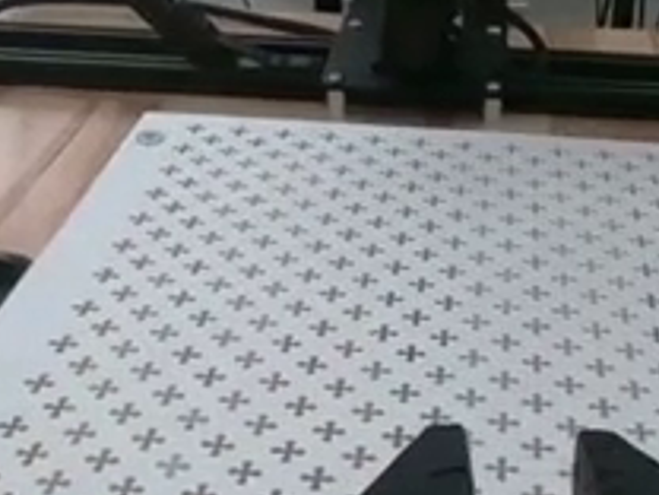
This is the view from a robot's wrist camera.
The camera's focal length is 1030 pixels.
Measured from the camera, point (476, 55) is 699 mm away.
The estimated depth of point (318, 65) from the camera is 712 mm.
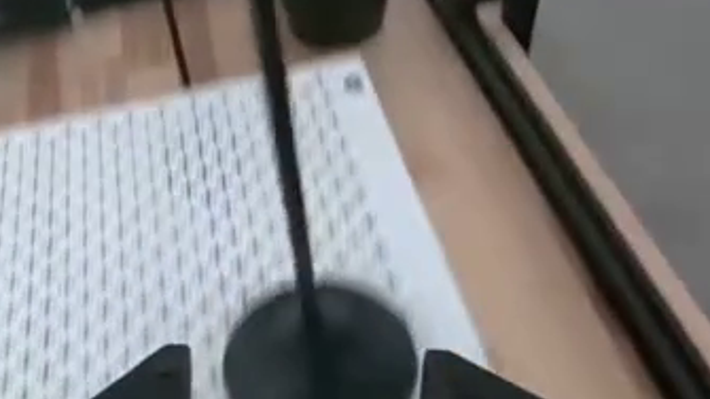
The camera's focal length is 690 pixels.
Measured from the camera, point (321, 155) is 313 mm away.
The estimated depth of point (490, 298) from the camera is 416 mm.
